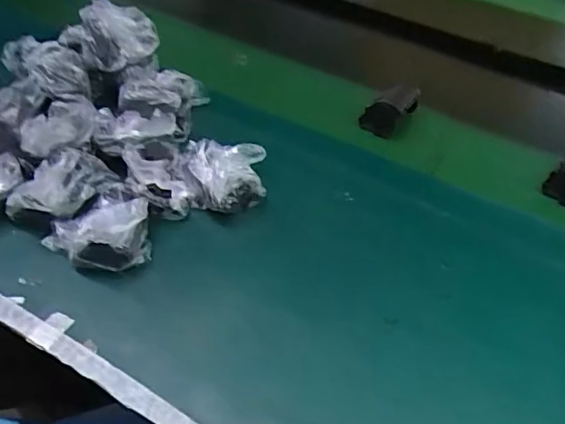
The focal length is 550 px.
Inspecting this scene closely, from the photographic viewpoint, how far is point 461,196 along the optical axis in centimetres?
55.8

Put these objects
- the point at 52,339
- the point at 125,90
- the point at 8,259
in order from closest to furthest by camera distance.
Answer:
the point at 52,339, the point at 8,259, the point at 125,90

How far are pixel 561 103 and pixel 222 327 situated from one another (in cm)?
60.8

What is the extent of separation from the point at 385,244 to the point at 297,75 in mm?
324

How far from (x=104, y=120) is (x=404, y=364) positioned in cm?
38.0

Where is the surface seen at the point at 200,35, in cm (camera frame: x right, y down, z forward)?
(-12.0, -25.9, 80.6)

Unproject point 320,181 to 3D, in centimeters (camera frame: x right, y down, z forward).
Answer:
(4.1, -3.3, 59.1)

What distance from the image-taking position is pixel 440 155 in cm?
64.1

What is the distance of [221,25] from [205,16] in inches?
2.24

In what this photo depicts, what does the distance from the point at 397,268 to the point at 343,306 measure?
0.212 ft

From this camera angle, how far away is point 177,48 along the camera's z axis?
84.9cm

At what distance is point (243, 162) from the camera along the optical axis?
0.545m

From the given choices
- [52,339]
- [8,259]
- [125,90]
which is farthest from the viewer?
[125,90]

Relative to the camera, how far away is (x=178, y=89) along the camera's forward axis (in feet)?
2.034

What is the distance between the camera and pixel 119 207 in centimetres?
49.2

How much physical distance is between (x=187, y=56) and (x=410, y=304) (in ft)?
1.782

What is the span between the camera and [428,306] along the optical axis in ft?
1.605

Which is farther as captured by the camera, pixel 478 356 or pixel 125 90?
pixel 125 90

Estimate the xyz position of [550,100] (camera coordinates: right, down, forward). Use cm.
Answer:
(38.6, -16.1, 79.1)

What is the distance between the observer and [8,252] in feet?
1.649

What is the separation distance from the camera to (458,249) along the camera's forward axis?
0.522 meters

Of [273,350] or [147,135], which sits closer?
[273,350]
